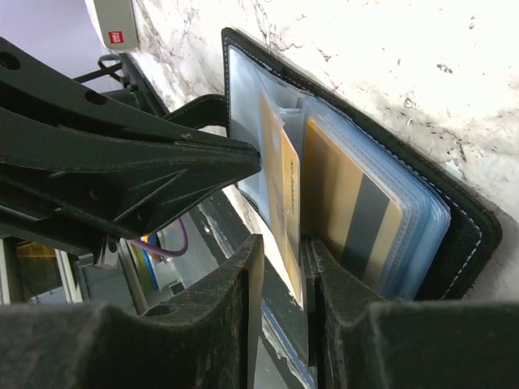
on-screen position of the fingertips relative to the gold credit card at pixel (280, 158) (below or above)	Below.
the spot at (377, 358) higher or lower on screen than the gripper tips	Lower.
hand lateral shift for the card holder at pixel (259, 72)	Left: 10 millimetres.
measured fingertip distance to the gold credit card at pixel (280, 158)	35 millimetres.
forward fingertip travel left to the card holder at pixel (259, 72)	57 millimetres.
